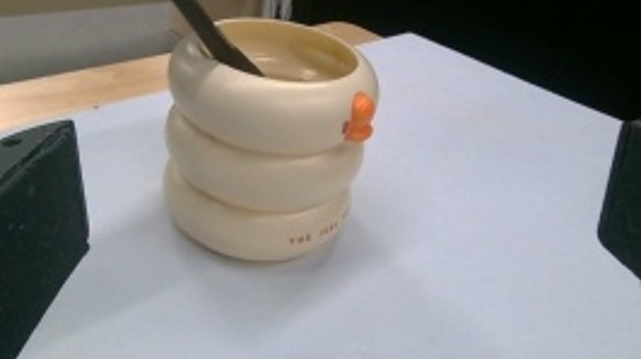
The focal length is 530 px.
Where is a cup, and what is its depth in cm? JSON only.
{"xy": [266, 136], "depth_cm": 22.6}
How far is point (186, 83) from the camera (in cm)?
23.4
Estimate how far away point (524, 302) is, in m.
0.272
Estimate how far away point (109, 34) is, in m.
2.185
